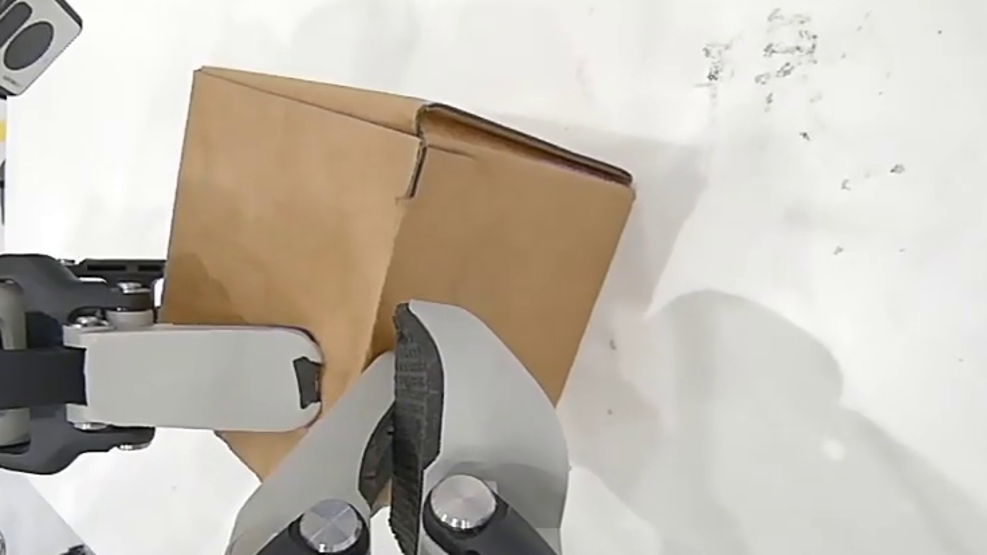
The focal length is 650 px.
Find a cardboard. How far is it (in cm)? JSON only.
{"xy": [323, 207], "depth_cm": 12.8}
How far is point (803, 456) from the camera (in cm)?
13.3
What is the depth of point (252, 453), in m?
0.15
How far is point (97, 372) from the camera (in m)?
0.13
